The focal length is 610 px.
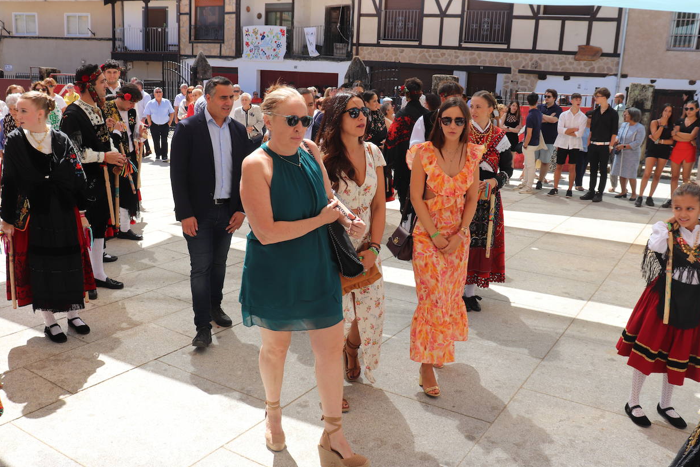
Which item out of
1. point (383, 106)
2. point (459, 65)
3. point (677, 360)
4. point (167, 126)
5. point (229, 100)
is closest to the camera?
point (677, 360)

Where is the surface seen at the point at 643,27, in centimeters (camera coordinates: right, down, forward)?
(932, -655, 1968)

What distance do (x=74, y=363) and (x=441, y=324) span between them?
2428 mm

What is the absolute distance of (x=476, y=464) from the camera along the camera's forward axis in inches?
121

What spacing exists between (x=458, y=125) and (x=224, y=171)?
1674 millimetres

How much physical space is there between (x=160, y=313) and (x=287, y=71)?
23.4 metres

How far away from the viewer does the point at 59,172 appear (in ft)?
13.4

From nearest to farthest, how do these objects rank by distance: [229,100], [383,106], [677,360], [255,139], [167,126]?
1. [677,360]
2. [229,100]
3. [255,139]
4. [383,106]
5. [167,126]

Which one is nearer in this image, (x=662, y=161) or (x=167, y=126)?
(x=662, y=161)

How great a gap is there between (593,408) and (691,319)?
775 mm

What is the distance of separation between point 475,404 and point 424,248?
1.00m

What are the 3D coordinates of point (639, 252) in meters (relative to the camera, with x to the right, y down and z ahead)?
(3.51, 0.23, 7.47)

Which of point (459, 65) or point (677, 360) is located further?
point (459, 65)

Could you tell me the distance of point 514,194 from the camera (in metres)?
11.4

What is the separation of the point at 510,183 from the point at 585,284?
6.89 metres

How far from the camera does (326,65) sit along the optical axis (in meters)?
25.6

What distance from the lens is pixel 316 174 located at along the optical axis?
2.93 metres

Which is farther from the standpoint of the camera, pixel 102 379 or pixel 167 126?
pixel 167 126

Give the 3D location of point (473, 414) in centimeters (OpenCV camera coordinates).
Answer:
(72, 106, 358)

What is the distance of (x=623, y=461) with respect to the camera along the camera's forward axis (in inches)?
125

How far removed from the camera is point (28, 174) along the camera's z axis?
4.00 metres

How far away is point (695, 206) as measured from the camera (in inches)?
134

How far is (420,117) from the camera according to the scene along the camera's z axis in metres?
7.28
